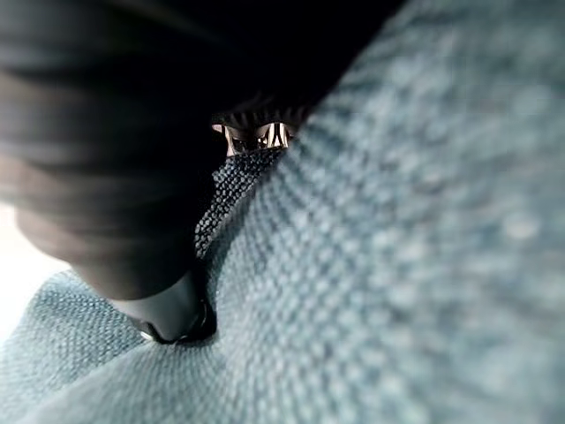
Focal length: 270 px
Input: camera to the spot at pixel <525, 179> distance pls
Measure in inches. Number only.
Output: 1.3
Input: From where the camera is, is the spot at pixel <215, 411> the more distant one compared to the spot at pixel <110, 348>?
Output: no
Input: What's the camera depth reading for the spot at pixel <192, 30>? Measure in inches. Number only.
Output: 1.6
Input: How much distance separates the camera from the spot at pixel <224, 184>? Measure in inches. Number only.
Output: 4.0
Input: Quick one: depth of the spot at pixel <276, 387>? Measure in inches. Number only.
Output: 2.2
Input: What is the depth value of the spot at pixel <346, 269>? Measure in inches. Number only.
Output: 1.9
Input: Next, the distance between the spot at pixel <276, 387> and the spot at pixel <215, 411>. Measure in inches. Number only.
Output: 0.7
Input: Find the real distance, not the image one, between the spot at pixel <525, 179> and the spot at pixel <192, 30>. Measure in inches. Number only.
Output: 2.0
